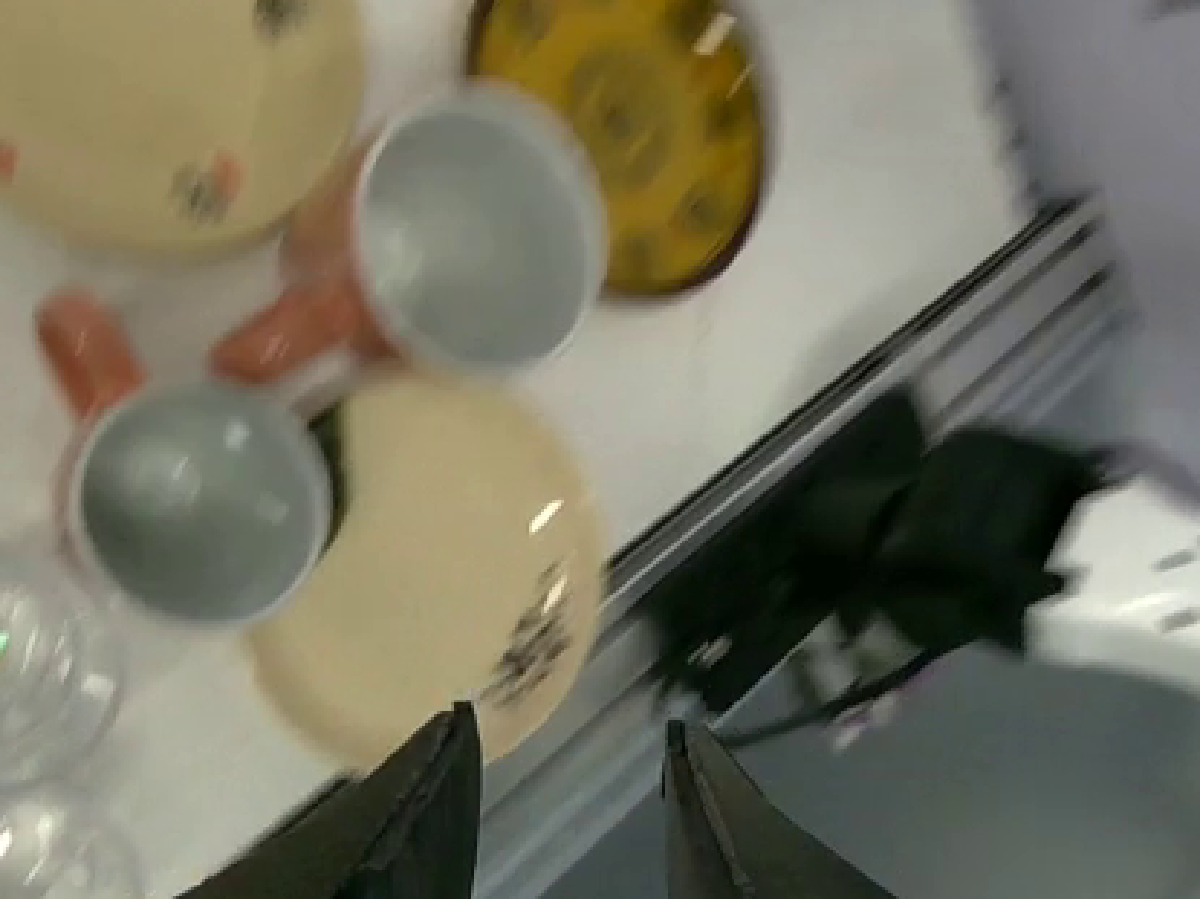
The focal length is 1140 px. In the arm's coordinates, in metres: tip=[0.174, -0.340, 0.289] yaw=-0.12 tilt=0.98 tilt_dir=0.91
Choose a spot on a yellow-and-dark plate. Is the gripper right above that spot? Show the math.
Yellow-and-dark plate: pixel (608, 24)
Where the gripper would land: (166, 615)
Gap right in the image ≈ 0.196 m
Gap up in the image ≈ 0.224 m
Image right, in the arm's axes = (cos(yaw), sin(yaw)) = (cos(-0.12), sin(-0.12)) = (0.993, -0.120)
Image up, in the arm's axes = (-sin(yaw), cos(yaw)) = (0.120, 0.993)
Move = gap right × image right + gap up × image up = 0.196 × (0.993, -0.120) + 0.224 × (0.120, 0.993) = (0.222, 0.199) m
New position = tip + move = (0.174, -0.340) + (0.222, 0.199) = (0.396, -0.141) m
Length of the move = √(0.222² + 0.199²) = 0.298 m
Lined up (within 0.02 m)? 0.298 ≥ 0.02, so no
